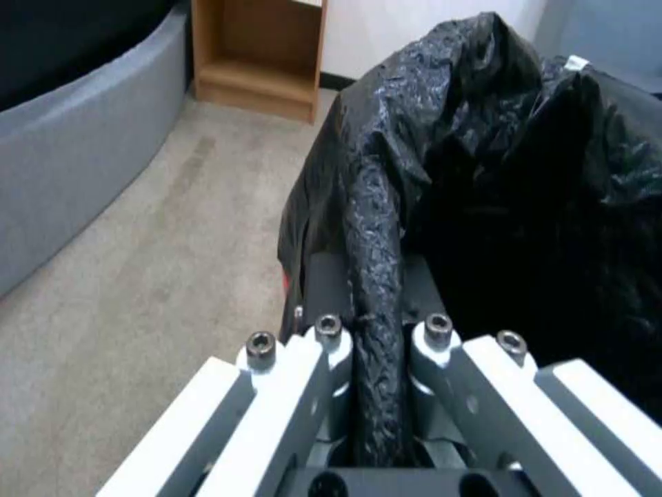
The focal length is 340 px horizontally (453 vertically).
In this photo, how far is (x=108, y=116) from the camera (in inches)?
25.71

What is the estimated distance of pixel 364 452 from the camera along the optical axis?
9.0cm

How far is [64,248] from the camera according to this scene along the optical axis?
1.961 ft

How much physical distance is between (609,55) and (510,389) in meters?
1.528

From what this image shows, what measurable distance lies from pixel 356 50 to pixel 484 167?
1295mm

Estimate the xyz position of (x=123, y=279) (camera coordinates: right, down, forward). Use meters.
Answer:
(-0.360, 0.043, 0.579)

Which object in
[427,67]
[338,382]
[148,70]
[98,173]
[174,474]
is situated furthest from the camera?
[148,70]

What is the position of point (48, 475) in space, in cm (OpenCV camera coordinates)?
(-32.3, 19.6, 38.0)

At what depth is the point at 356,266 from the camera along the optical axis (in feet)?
0.354

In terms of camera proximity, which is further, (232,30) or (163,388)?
(232,30)

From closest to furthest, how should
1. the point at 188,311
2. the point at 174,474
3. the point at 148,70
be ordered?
the point at 174,474, the point at 188,311, the point at 148,70

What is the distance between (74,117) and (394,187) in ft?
2.203

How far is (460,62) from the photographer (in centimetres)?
14.4

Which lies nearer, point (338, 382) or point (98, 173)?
point (338, 382)

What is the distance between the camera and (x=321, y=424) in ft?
0.305

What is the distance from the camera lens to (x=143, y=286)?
0.576m

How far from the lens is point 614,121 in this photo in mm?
159

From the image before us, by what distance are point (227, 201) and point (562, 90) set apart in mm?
706

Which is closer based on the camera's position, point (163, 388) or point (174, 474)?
point (174, 474)

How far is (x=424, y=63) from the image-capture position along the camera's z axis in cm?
14.0

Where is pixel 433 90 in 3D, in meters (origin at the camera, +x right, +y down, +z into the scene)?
(0.040, -0.046, 0.134)

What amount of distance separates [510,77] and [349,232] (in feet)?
0.349

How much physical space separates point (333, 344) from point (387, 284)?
2.2cm
